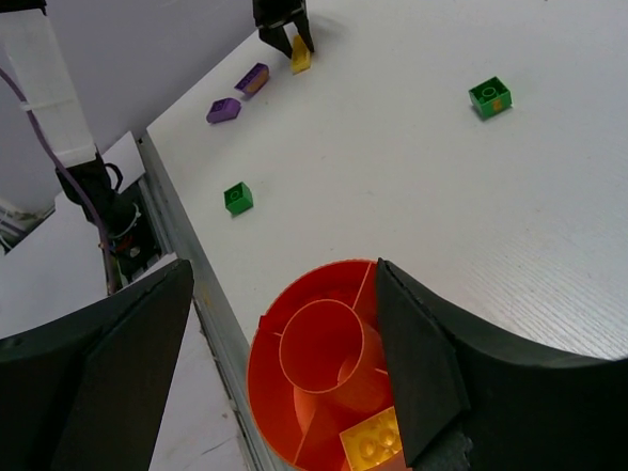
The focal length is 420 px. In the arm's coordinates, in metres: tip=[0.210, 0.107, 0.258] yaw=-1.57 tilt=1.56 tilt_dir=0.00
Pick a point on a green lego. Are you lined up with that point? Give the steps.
Green lego: pixel (489, 96)
Where the gripper would land if it went straight down: (440, 419)
Gap right in the image ~ 0.118 m
Gap up in the image ~ 0.298 m
Image right, in the arm's axes = (cos(yaw), sin(yaw)) = (cos(-1.57), sin(-1.57)) = (0.001, -1.000)
Image up, in the arm's axes = (-sin(yaw), cos(yaw)) = (1.000, 0.001)
Move = gap right * image right + gap up * image up = 0.118 * (0.001, -1.000) + 0.298 * (1.000, 0.001) = (0.298, -0.118) m
Goal = tip + move = (0.210, 0.107) + (0.298, -0.118) = (0.508, -0.011) m
Length of the move = sqrt(0.298**2 + (-0.118)**2) = 0.321 m
Lined up (within 0.02 m)? 0.321 >= 0.02, so no
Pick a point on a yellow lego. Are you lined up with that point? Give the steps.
Yellow lego: pixel (371, 441)
Where the gripper would land if it went straight down: (440, 419)
Gap right in the image ~ -0.041 m
Gap up in the image ~ -0.021 m
Image right, in the arm's axes = (cos(yaw), sin(yaw)) = (cos(-1.57), sin(-1.57)) = (0.001, -1.000)
Image up, in the arm's axes = (-sin(yaw), cos(yaw)) = (1.000, 0.001)
Move = gap right * image right + gap up * image up = -0.041 * (0.001, -1.000) + (-0.021) * (1.000, 0.001) = (-0.021, 0.041) m
Goal = tip + move = (0.210, 0.107) + (-0.021, 0.041) = (0.189, 0.148) m
Length of the move = sqrt((-0.021)**2 + 0.041**2) = 0.046 m
Lined up (within 0.02 m)? 0.046 >= 0.02, so no
